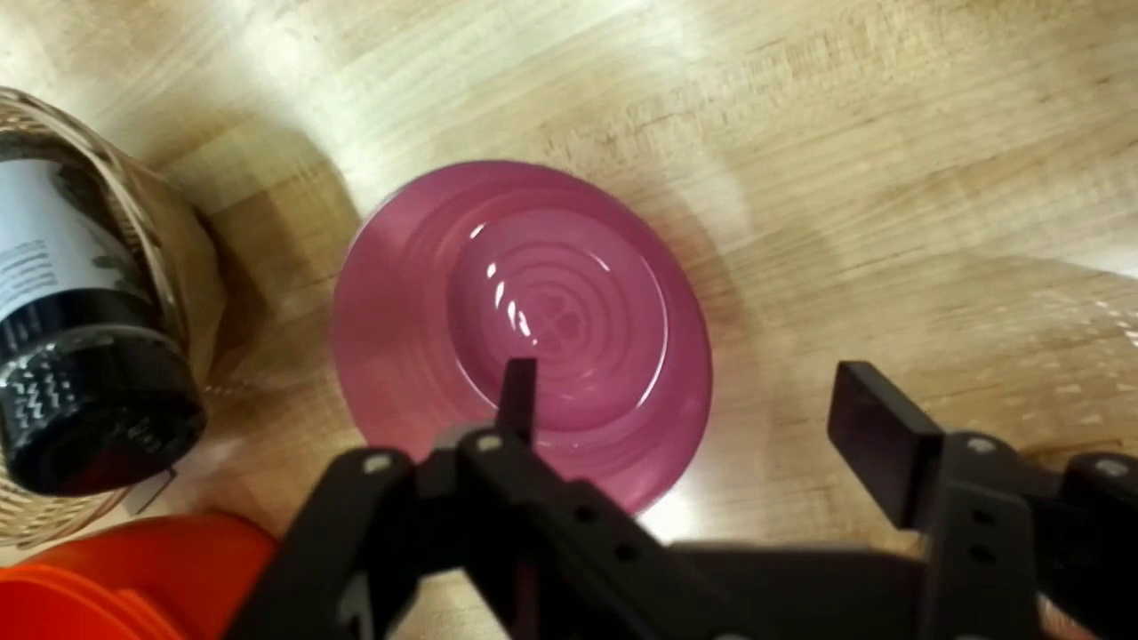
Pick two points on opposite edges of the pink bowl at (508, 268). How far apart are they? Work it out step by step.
Real size: about 13.2 cm
Edge pixels: (339, 278), (711, 370)
Size in the image = sqrt((711 - 339)^2 + (370 - 278)^2) = 383 px
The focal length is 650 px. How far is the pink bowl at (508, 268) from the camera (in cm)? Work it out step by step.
Distance from the camera = focal length * real size / size in the image = 650 * 13.2 / 383 = 22.4 cm
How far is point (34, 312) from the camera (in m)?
0.191
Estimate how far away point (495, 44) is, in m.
0.221
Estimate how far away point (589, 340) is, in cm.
21.6
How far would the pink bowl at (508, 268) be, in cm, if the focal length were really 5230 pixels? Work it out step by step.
Distance from the camera = focal length * real size / size in the image = 5230 * 13.2 / 383 = 180.3 cm
